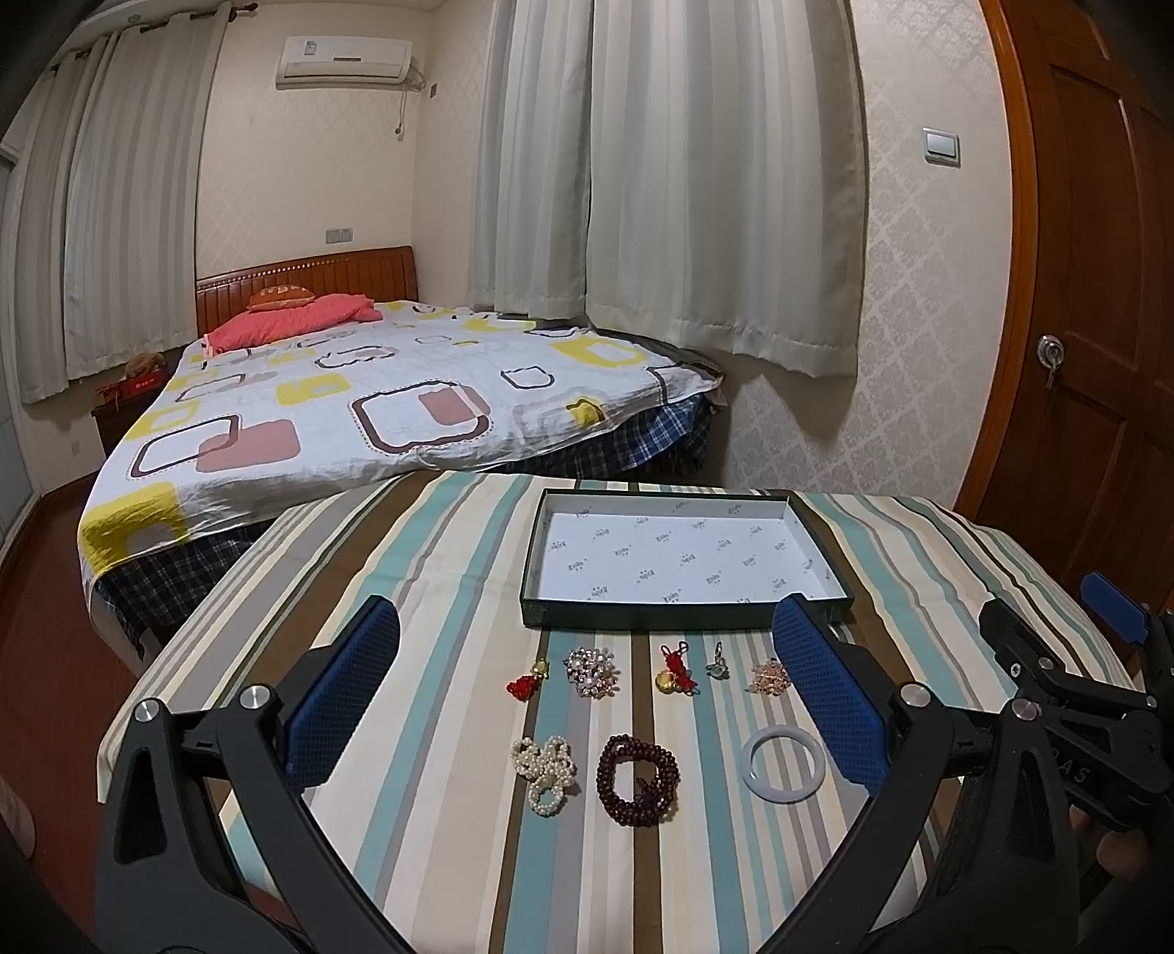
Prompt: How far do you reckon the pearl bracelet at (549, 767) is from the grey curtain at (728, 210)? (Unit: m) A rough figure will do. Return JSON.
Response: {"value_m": 1.18}

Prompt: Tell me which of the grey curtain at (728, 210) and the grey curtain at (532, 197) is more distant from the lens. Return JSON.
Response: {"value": "grey curtain at (532, 197)"}

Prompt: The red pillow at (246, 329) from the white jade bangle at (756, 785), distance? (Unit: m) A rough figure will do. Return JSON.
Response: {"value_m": 2.36}

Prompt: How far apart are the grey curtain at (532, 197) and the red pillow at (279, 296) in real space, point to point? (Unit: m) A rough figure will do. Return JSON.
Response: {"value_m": 1.39}

